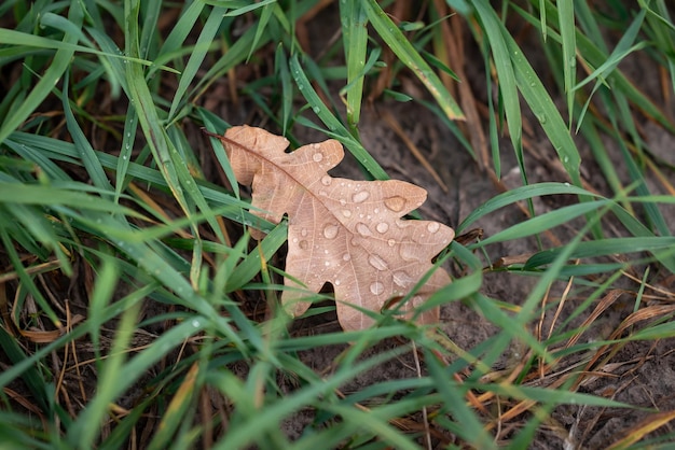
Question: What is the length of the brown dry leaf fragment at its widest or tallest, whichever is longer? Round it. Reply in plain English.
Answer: My estimate is 10 cm.

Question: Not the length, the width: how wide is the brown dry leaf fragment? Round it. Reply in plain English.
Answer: Looks like 6 cm.

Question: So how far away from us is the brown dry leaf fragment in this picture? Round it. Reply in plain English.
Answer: Approximately 35 cm.

